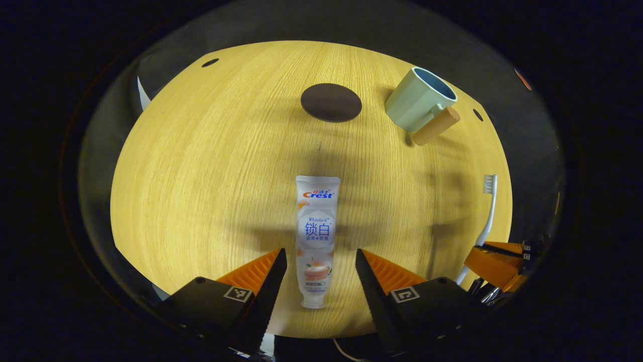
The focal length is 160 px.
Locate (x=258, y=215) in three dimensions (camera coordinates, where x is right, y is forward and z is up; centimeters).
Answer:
(-6.2, 14.8, -3.5)

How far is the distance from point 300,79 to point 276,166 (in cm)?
15.9

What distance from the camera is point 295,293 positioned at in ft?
0.44

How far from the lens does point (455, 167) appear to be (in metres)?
0.18

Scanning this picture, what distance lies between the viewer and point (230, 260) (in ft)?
0.44

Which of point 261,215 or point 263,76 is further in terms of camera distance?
point 263,76

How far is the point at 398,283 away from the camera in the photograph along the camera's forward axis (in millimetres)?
70

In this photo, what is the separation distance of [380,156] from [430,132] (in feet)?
0.23

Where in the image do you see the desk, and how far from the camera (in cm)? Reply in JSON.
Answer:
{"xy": [201, 176], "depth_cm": 14.9}

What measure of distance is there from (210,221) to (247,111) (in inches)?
6.19

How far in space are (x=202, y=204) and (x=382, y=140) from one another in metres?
0.23

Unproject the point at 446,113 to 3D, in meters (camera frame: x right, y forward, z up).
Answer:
(0.125, 0.108, 0.080)

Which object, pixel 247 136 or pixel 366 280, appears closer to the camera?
pixel 366 280

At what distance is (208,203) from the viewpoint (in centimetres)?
14.4

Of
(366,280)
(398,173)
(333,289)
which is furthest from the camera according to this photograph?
(398,173)

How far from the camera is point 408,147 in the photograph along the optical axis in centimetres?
18.0

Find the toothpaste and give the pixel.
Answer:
(316, 236)

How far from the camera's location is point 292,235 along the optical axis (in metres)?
0.15

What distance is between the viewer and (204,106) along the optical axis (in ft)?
0.55
